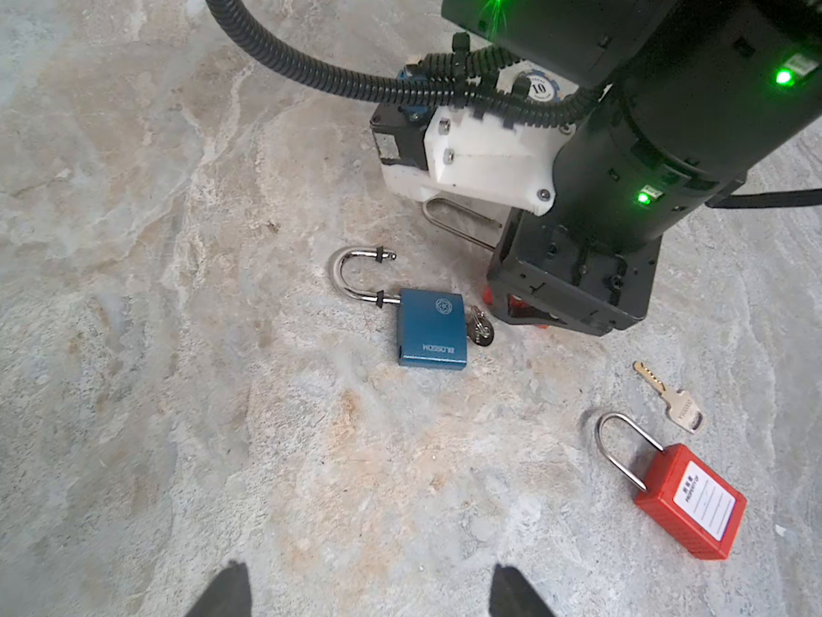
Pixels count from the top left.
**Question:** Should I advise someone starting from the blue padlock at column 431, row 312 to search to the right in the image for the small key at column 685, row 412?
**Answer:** yes

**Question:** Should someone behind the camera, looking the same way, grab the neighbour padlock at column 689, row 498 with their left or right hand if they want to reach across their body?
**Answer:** left

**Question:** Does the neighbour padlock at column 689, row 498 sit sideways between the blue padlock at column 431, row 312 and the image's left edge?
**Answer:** no

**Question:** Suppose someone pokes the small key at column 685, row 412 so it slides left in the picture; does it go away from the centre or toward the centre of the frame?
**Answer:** toward the centre

